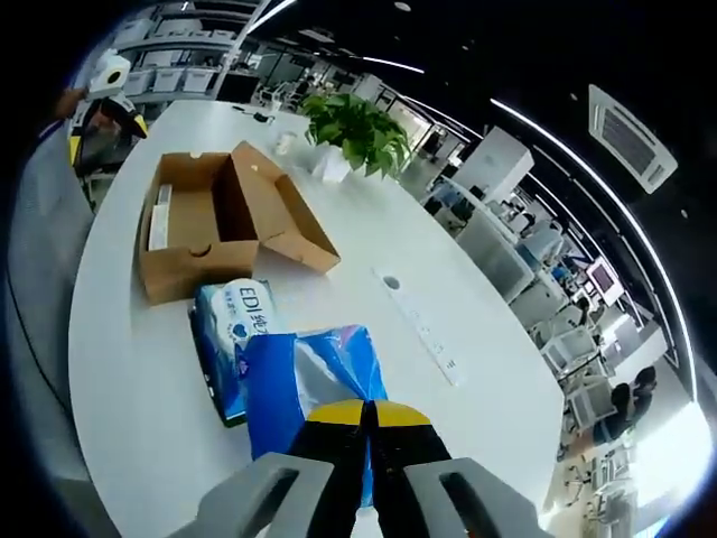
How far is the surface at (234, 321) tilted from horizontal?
Around 7°.
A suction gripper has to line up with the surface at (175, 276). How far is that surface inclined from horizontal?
Around 88°.
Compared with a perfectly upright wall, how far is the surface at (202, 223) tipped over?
Around 90°.
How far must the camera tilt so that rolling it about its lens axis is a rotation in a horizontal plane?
Around 55°.
